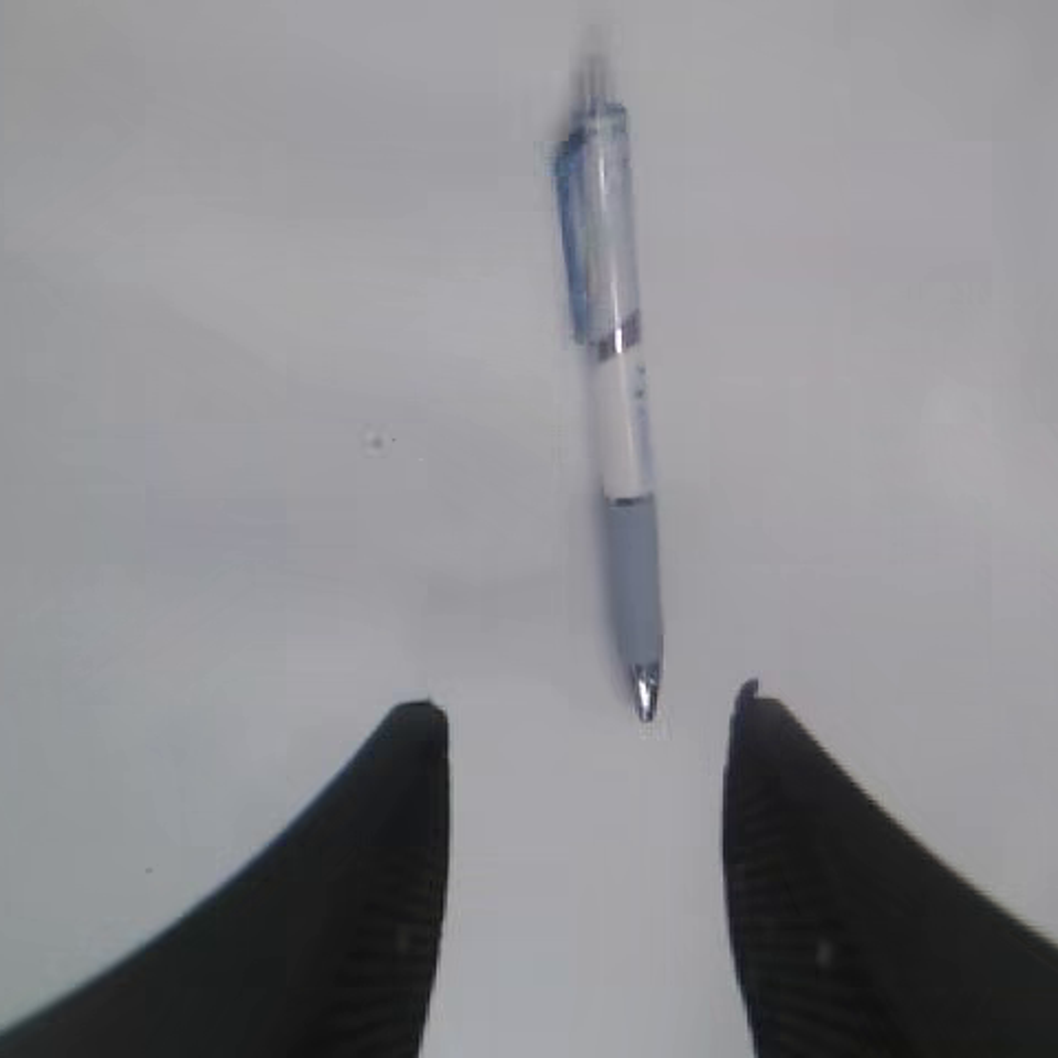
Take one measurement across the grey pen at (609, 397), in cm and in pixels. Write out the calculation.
True size ≈ 13.8 cm
Edges: (585, 67), (631, 683)
Apparent size = √((631 − 585)² + (683 − 67)²) = 618 px
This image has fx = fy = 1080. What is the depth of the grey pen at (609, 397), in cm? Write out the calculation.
Distance from the camera = focal length × true size / apparent size = 1080 × 13.8 / 618 = 24.1 cm
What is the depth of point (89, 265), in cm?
22.4
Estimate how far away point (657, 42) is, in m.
0.234
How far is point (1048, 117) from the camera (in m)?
0.251
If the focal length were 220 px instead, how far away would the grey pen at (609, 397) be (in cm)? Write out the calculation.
Distance from the camera = focal length × true size / apparent size = 220 × 13.8 / 618 = 4.9 cm
